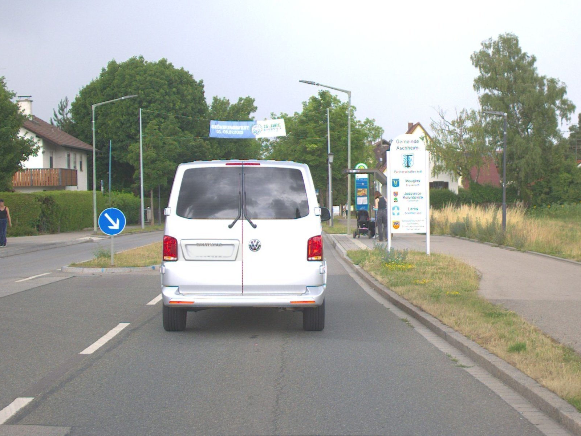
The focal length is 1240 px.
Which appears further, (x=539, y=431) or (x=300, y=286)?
(x=300, y=286)

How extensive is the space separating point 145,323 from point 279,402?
6.24m

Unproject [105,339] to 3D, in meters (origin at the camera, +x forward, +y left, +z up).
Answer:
(13.50, 2.01, -1.30)

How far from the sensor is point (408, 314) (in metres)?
16.7

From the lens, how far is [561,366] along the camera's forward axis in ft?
35.0

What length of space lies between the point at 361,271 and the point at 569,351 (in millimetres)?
14391

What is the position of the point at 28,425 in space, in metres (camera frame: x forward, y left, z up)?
(8.34, 1.75, -1.38)

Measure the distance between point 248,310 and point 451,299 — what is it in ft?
16.3

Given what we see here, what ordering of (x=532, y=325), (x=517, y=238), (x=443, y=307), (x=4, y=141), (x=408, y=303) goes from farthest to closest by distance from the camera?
(x=4, y=141), (x=517, y=238), (x=408, y=303), (x=443, y=307), (x=532, y=325)

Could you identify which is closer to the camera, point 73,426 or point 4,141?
point 73,426

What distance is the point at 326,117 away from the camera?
7628 cm

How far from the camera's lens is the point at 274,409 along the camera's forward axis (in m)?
9.10

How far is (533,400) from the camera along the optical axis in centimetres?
930

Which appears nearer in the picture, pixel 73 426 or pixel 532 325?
pixel 73 426

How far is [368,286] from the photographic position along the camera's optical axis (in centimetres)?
2219

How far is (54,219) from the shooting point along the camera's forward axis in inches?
2351

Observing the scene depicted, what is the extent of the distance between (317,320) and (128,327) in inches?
103

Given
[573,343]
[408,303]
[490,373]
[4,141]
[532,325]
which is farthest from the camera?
[4,141]

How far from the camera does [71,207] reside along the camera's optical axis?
61.3m

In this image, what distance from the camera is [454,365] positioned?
11.6 m

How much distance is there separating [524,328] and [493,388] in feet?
11.9

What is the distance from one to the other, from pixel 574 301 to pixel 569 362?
305 inches

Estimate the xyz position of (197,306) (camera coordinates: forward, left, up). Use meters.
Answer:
(13.30, 0.99, -0.93)
